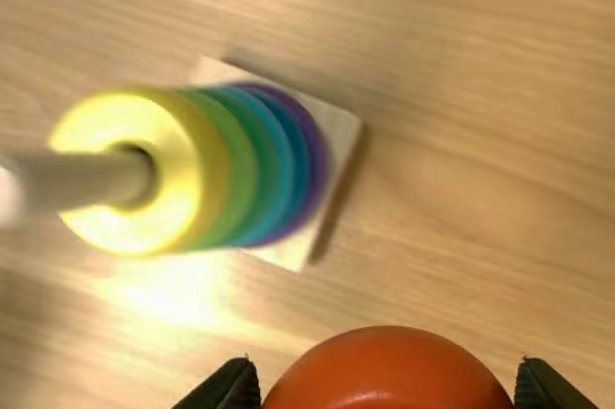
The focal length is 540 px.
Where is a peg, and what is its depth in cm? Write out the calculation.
Pixel: (68, 184)
Edges: (53, 152), (62, 211)
Span in pixels = sqrt((62 - 53)^2 + (211 - 152)^2) = 60 px
Real span ≈ 1.3 cm
Distance from the camera = focal length * real span / span in pixels = 540 * 1.3 / 60 = 11.7 cm
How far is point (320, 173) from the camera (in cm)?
24.9
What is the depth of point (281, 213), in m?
0.216
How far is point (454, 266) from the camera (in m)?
0.286
